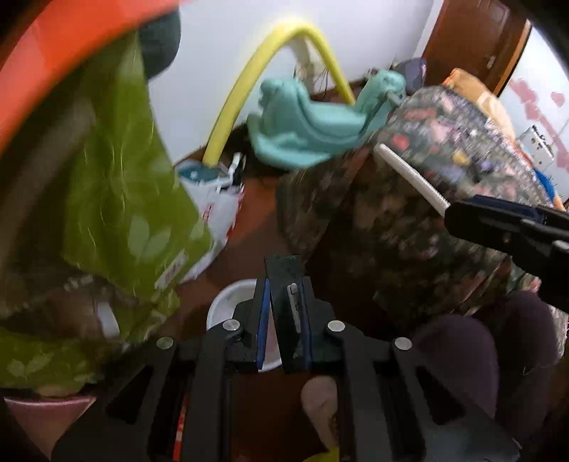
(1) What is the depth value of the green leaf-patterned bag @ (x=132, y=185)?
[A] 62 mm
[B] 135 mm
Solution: B
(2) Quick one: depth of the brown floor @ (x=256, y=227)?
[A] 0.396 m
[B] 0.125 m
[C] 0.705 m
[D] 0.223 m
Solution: C
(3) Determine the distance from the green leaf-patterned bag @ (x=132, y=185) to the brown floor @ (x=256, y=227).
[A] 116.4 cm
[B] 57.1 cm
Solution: B
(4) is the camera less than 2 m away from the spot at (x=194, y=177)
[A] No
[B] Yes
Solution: B
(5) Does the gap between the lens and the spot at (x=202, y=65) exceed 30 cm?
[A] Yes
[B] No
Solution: A
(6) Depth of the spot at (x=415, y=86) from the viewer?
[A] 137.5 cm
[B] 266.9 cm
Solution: A
